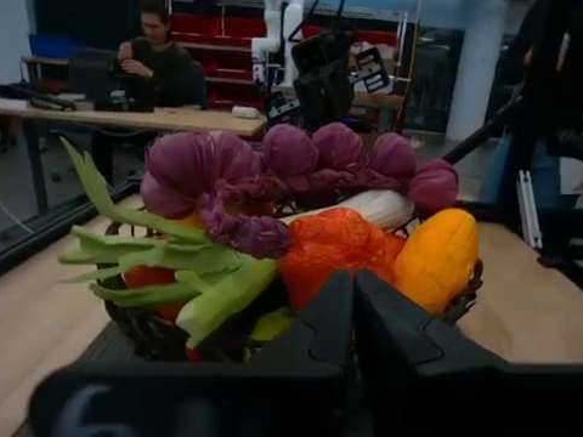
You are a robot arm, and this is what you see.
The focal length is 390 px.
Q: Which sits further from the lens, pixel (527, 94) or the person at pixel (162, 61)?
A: person at pixel (162, 61)
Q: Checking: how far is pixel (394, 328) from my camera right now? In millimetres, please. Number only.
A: 71
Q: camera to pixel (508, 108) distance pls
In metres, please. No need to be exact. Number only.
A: 0.68
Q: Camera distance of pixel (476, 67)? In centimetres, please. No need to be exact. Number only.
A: 463
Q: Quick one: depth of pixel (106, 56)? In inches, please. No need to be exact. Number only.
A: 107
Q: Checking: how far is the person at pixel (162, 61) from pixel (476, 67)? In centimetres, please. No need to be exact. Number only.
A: 370
